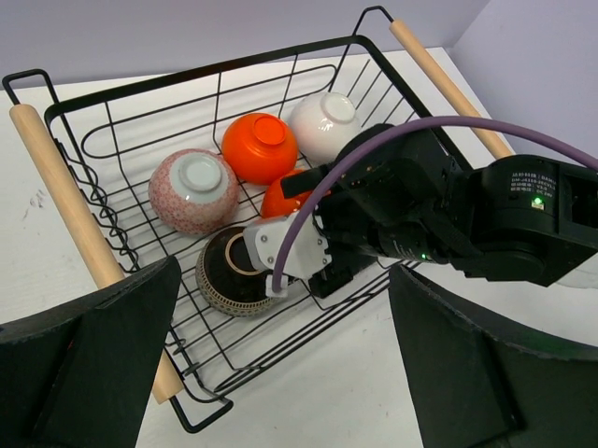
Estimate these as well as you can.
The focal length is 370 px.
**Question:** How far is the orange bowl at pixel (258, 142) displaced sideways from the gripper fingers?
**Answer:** Around 51mm left.

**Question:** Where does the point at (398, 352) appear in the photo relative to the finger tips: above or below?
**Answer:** The point at (398, 352) appears below the finger tips in the photo.

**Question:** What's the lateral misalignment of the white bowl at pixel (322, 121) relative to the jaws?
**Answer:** 37mm right, roughly.

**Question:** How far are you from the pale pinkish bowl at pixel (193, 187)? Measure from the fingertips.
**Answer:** Approximately 309mm.

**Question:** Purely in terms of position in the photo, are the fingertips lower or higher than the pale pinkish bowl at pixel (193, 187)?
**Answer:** In the photo, the fingertips appear lower than the pale pinkish bowl at pixel (193, 187).

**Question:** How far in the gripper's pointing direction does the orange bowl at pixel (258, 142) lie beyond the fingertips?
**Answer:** The orange bowl at pixel (258, 142) is 313mm ahead.

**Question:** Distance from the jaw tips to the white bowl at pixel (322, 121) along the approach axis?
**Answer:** 373mm more.

